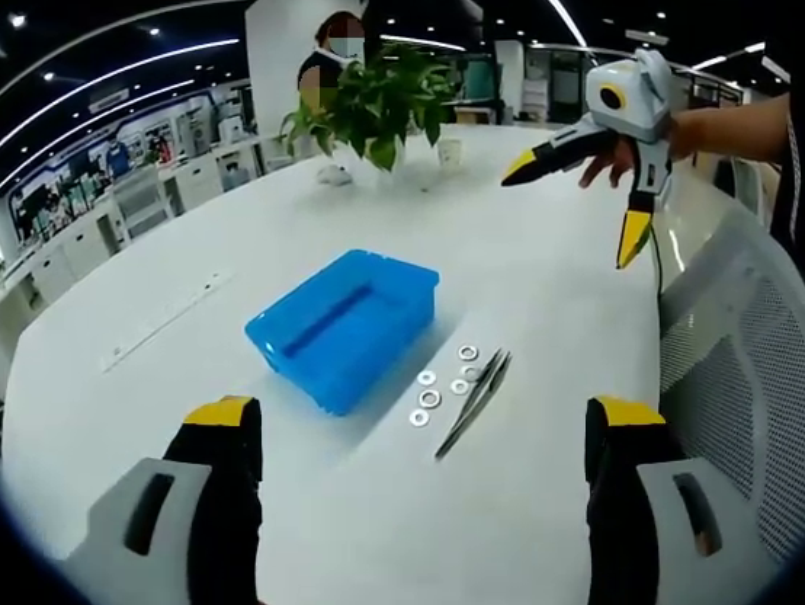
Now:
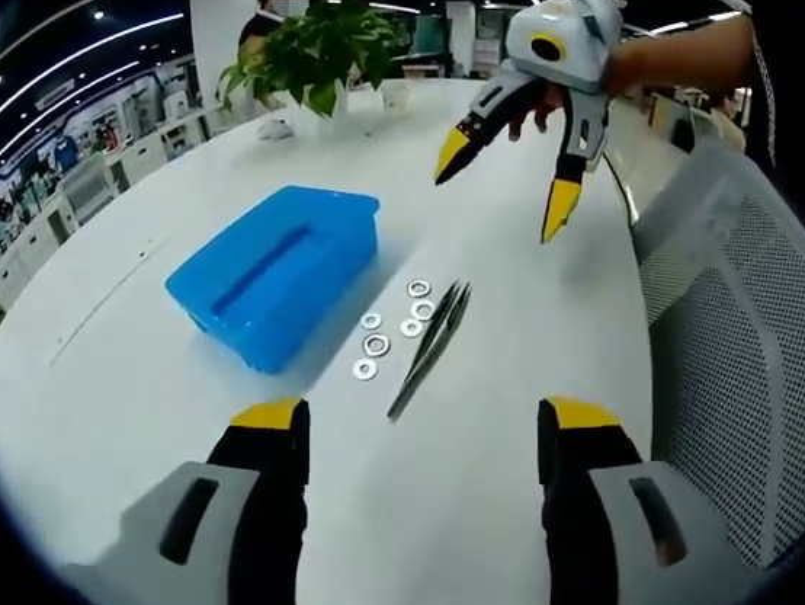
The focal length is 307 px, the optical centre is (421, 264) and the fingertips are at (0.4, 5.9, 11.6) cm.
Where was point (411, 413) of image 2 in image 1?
[456, 454]
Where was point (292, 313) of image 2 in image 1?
[363, 370]
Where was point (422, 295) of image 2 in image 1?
[470, 359]
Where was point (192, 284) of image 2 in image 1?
[268, 330]
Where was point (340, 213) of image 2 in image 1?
[404, 282]
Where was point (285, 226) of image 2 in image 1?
[351, 285]
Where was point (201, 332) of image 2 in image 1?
[273, 371]
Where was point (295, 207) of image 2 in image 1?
[361, 270]
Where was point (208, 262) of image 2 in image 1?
[283, 312]
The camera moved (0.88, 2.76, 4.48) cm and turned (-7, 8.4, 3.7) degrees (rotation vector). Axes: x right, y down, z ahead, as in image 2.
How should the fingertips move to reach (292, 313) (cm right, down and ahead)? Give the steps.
Match in image 1: (363, 370)
Lens distortion: too large to triangulate
Estimated depth ≈ 19.0 cm
Right of the camera ≈ -8.5 cm
Down from the camera ≈ 3.3 cm
From the fingertips = (right, down, depth) - fingertips = (-8.5, 3.3, 19.0) - (0.4, 5.9, 11.6) = (-8.9, -2.6, 7.4) cm
Between the fingers? no
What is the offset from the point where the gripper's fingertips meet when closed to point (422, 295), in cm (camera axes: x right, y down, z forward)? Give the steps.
Match in image 1: (470, 359)
Lens distortion: too large to triangulate
Estimated depth ≈ 24.4 cm
Right of the camera = (x - centre x) · depth / focal length = (422 - 421) · 24.4 / 307 = 0.1 cm
Down from the camera = (y - centre y) · depth / focal length = (295 - 264) · 24.4 / 307 = 2.5 cm
From the fingertips = (right, down, depth) - fingertips = (0.1, 2.5, 24.4) - (0.4, 5.9, 11.6) = (-0.3, -3.4, 12.8) cm
Between the fingers? no
